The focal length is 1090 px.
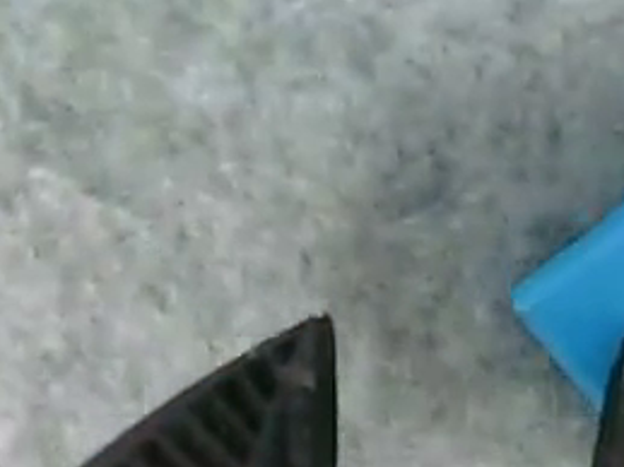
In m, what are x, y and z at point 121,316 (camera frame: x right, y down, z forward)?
(-0.023, 0.010, 0.134)

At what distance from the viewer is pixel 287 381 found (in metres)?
0.11

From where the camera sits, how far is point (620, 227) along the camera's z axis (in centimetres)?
12.3

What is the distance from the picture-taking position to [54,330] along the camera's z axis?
5.29 inches

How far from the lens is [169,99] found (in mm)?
129

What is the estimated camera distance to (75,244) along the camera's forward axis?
132 millimetres

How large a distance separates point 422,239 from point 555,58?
2.7 centimetres

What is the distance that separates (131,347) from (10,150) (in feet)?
0.09

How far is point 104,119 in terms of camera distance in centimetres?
13.0

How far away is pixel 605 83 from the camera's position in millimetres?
127

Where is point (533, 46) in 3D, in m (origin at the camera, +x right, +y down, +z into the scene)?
(0.026, -0.022, 0.126)

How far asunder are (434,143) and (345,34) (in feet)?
0.05

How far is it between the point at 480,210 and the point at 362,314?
1.9 cm

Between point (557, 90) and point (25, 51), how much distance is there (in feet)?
0.20

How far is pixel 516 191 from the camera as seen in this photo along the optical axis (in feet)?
0.42

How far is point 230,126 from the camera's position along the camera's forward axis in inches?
5.09

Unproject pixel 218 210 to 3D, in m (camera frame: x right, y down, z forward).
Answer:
(-0.011, -0.003, 0.131)

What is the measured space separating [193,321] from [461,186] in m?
0.04
